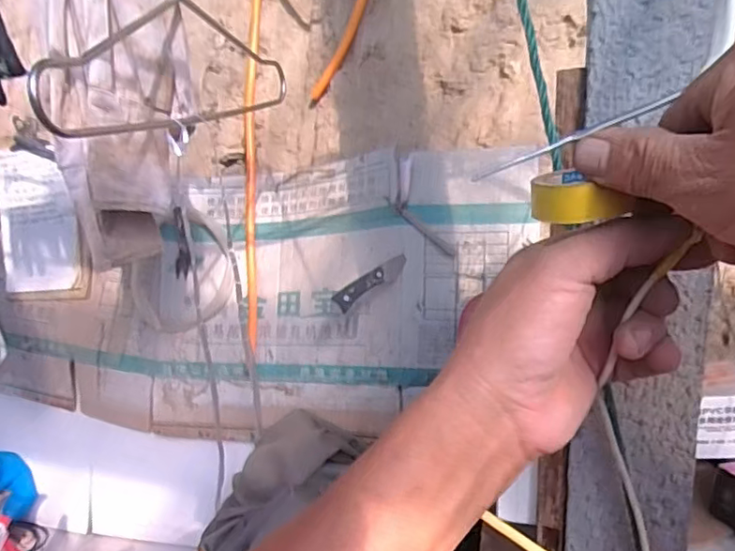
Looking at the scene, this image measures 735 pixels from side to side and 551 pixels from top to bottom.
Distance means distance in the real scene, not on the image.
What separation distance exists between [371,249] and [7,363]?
2.592ft

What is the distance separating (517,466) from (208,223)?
805 millimetres

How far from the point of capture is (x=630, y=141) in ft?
0.744

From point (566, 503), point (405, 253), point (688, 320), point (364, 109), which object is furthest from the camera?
point (364, 109)

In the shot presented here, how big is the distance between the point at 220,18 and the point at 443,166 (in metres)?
0.505

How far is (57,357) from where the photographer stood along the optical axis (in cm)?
104.8

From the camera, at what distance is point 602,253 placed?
0.809 ft

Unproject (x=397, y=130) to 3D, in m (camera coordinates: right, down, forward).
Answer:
(0.042, -0.215, 0.898)

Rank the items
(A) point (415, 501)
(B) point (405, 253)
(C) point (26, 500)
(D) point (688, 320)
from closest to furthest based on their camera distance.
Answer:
(A) point (415, 501), (D) point (688, 320), (B) point (405, 253), (C) point (26, 500)

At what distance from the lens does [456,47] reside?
885 millimetres

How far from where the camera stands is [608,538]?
14.31 inches

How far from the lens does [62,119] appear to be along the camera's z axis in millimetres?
601

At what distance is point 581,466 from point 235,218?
2.370 feet

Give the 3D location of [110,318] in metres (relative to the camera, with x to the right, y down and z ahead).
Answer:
(-0.467, 0.080, 1.011)

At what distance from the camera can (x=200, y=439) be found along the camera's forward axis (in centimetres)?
92.7

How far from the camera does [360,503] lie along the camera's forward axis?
24.6 cm

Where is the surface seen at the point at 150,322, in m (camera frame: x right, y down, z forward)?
(-0.366, 0.081, 0.939)

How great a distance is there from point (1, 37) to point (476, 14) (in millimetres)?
615

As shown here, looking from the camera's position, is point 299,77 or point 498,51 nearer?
point 498,51

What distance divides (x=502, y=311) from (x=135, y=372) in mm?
877

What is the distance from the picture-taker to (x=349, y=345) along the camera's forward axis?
2.776 feet

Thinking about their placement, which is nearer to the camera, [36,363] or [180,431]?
[180,431]

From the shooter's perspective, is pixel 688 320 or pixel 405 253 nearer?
pixel 688 320
